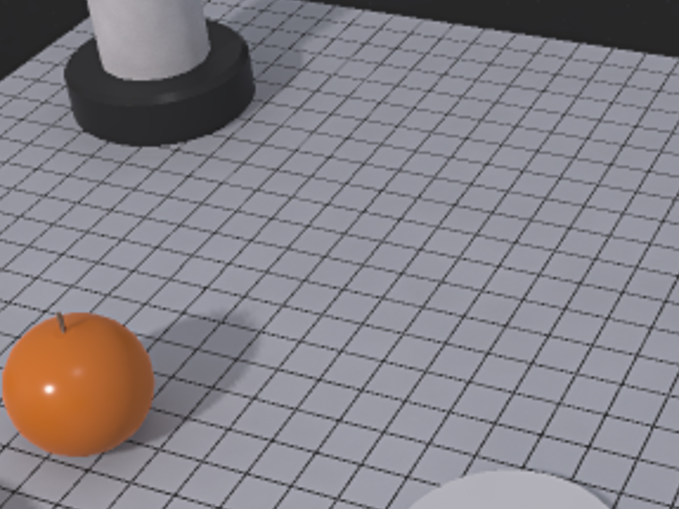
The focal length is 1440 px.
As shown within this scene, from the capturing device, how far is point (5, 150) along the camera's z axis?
92.2 cm

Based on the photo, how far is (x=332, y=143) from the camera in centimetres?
89.1

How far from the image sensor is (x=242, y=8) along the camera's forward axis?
3.473 ft

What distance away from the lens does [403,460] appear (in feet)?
2.142

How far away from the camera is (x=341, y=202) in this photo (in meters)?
0.835

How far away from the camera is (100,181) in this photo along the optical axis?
2.891 feet
